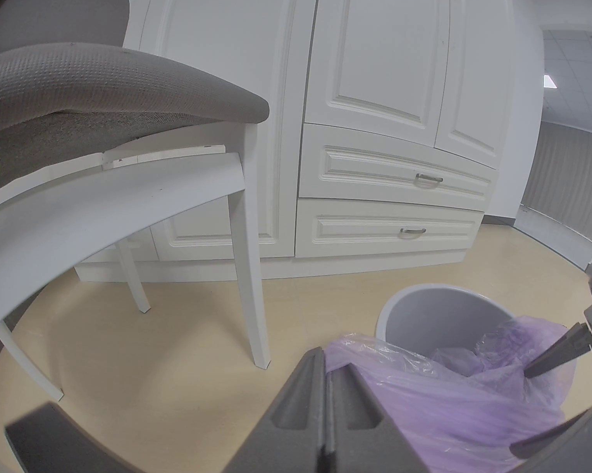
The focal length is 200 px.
Question: The point at 236,316 — depth?
Answer: About 491 millimeters from the camera.

Question: Would you say the point at 352,317 or the point at 191,173 is farther from the camera?
Answer: Probably the point at 352,317.

Question: depth of the point at 424,323
Answer: Close to 240 millimeters.

Question: Relative to the camera, is the point at 350,243 nearer than the point at 348,128? Answer yes or no.
Answer: no

